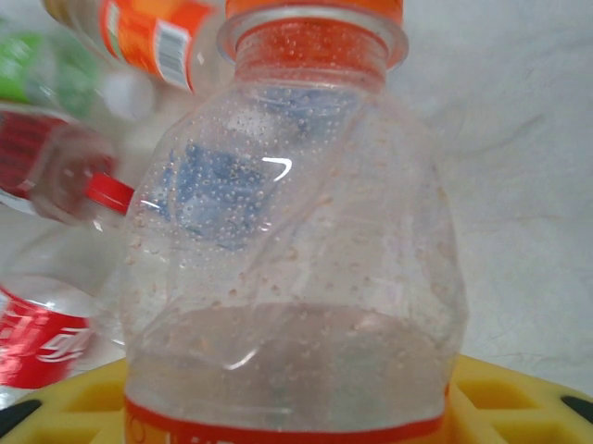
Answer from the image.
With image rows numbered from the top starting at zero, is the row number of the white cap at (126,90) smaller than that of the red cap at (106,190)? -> yes
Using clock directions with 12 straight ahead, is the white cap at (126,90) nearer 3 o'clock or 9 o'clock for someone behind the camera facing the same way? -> 9 o'clock
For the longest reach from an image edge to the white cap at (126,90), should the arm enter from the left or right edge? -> right
